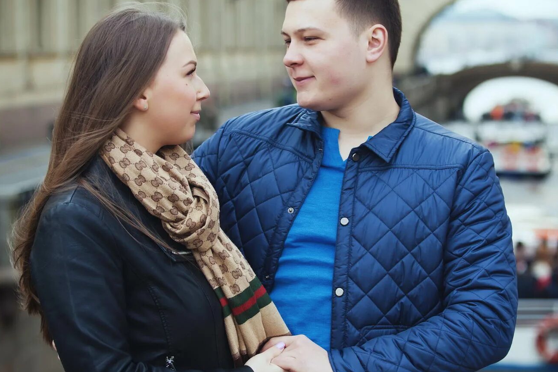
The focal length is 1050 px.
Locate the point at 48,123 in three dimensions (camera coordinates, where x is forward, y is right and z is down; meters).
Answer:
(18.09, -3.92, -1.06)

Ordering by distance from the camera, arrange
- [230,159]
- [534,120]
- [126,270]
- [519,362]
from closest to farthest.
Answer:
[126,270] < [230,159] < [519,362] < [534,120]

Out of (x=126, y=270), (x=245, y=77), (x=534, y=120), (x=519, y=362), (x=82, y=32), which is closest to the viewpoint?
(x=126, y=270)

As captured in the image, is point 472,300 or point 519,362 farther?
point 519,362

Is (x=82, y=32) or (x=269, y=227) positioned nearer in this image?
(x=269, y=227)

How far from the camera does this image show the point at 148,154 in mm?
1978

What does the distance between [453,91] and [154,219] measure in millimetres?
52070

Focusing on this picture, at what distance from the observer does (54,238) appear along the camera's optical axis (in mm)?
1842

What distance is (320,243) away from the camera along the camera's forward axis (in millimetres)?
2130

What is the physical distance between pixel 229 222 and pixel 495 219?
0.57 meters

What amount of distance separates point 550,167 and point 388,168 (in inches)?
1165

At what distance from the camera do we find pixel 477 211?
2.07 meters

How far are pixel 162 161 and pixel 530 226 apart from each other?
14561 mm

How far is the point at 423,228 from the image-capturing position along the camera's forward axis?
207 cm

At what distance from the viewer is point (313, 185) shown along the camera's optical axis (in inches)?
85.9

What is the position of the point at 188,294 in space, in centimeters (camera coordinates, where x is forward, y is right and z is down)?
(195, -17, 20)

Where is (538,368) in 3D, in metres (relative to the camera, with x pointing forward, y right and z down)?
(13.24, 3.29, 2.31)

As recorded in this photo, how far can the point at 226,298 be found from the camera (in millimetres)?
2003

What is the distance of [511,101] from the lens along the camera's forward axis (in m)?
49.3

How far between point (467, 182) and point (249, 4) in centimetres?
3294

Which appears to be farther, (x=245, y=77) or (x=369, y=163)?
(x=245, y=77)

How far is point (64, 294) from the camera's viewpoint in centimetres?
183

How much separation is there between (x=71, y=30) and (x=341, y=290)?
19010 millimetres
